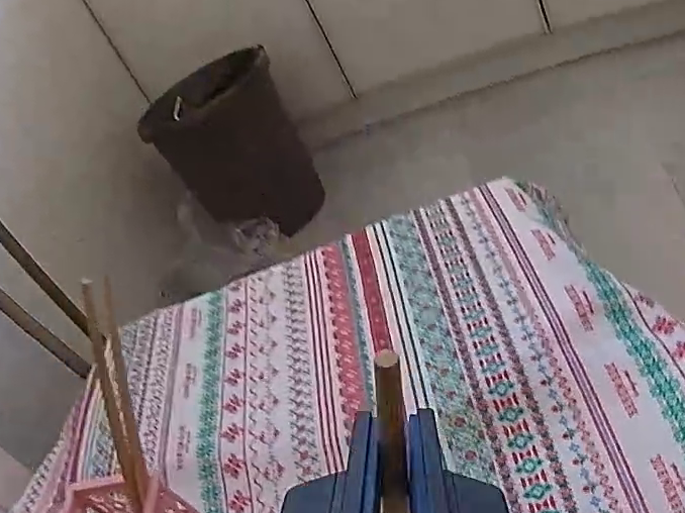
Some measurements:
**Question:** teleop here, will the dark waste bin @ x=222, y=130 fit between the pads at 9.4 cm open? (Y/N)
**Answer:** N.

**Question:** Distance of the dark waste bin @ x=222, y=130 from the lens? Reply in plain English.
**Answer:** The z-distance from the camera to the dark waste bin @ x=222, y=130 is 94.2 cm.

